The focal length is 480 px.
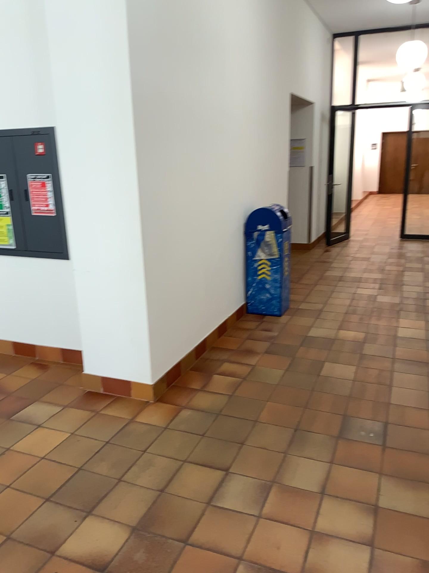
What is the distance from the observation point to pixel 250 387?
3332 millimetres

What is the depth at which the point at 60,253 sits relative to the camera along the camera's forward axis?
3686 mm

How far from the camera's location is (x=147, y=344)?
3.10 m

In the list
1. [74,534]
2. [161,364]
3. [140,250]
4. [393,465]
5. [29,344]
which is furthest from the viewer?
[29,344]

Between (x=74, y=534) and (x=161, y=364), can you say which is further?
(x=161, y=364)

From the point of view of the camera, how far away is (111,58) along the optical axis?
271cm

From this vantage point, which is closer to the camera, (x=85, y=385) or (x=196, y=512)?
(x=196, y=512)

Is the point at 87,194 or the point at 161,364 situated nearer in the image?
the point at 87,194

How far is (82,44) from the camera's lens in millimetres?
2764

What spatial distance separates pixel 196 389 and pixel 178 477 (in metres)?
0.91

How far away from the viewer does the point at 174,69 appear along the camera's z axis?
3086 millimetres

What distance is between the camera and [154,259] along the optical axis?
306 cm

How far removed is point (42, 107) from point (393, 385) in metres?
3.16

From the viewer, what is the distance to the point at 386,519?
6.95ft

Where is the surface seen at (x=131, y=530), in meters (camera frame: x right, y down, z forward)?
(-0.36, 1.10, 2.09)

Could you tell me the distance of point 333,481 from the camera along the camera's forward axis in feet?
7.75

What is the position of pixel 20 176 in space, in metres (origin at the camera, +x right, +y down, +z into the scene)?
(-1.47, -0.79, 3.62)

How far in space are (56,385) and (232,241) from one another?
6.39 feet

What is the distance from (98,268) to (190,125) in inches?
47.2

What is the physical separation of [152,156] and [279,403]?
1772 millimetres

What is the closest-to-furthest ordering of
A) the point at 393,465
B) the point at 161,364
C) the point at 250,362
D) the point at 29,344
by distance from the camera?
the point at 393,465
the point at 161,364
the point at 250,362
the point at 29,344

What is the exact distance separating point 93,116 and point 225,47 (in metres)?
1.58

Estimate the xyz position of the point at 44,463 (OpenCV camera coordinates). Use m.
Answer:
(-0.90, 0.98, 2.54)
